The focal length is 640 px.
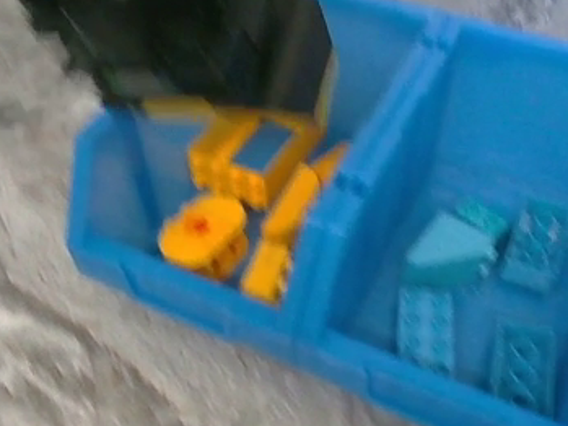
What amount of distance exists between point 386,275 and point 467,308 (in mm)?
56

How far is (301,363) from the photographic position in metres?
0.348

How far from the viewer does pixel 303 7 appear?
0.924 feet

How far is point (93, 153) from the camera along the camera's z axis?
14.23 inches

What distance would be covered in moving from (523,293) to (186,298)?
21.7 centimetres

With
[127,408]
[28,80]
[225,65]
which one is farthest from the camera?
[28,80]

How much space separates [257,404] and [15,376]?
5.94 inches

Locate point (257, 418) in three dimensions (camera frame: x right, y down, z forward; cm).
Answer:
(-1.5, 12.0, 35.9)

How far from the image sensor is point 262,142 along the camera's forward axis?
0.497 meters

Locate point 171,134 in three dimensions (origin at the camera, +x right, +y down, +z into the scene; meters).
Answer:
(-0.075, -0.052, 0.430)

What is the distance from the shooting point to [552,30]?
55.8cm

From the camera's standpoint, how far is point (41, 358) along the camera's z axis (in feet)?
1.272

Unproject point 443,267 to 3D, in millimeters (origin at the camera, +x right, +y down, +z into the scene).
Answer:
(99, 34, 394)

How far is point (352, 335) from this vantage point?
1.276 feet

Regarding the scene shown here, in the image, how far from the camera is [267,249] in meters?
0.398

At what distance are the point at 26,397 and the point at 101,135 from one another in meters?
0.162

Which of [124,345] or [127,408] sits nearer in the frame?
[127,408]

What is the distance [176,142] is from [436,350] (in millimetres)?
220

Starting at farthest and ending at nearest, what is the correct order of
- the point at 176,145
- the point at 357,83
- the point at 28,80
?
the point at 28,80 > the point at 357,83 > the point at 176,145

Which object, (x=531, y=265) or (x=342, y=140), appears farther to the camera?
(x=342, y=140)

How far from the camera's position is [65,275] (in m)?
0.431

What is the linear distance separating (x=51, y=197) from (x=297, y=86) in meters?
0.272

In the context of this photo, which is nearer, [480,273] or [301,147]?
[480,273]
